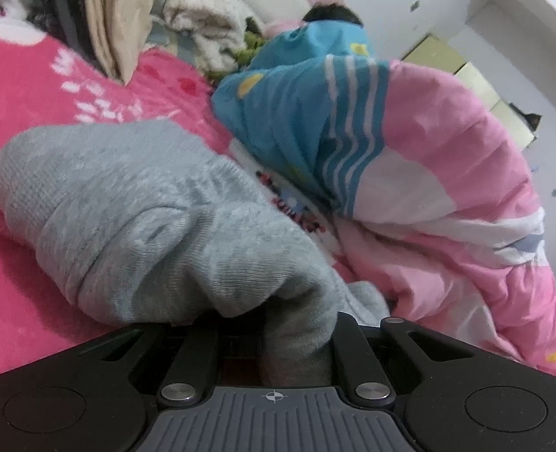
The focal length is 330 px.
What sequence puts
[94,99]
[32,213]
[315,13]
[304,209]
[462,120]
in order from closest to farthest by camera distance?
[32,213]
[94,99]
[462,120]
[304,209]
[315,13]

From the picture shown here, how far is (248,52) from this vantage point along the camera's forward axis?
676mm

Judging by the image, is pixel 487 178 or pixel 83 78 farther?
pixel 487 178

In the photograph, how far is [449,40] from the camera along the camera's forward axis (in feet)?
7.161

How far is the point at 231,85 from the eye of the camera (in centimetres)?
52.6

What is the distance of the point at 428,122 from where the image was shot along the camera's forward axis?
1.120 feet

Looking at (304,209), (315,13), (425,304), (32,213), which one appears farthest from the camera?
(315,13)

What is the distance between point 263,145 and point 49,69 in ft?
0.999

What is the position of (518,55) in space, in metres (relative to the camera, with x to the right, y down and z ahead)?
(2.033, -1.424, 1.929)

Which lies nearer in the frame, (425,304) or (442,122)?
(442,122)

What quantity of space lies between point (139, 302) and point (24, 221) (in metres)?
0.056

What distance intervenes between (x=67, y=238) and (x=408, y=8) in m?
2.127

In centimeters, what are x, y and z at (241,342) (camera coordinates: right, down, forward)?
(-1.1, 3.5, 9.3)

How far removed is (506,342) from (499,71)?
261.5cm

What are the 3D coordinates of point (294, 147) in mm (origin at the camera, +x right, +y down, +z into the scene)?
(22, -105, 435)

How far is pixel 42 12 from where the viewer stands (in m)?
0.214

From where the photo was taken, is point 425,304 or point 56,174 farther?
point 425,304

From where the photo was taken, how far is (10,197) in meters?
0.093

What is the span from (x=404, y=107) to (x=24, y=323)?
0.390 m

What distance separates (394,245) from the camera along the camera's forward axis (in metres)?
0.444

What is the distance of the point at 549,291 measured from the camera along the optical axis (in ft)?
1.332

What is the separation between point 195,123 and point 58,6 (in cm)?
23.5

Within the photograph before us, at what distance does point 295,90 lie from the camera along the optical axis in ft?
1.260
